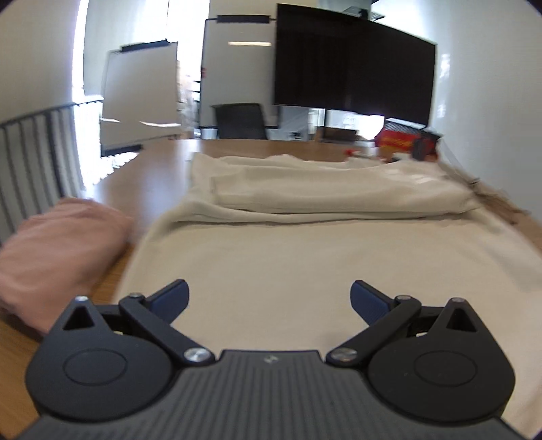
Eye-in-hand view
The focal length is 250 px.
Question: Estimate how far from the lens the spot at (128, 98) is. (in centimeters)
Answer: 119.3

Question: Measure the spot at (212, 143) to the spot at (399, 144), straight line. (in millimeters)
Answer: 829

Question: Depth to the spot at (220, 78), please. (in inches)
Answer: 51.8

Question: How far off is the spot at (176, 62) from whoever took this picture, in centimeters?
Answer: 122.0

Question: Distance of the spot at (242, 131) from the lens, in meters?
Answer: 1.272

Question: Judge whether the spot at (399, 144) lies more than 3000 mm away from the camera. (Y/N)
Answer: N

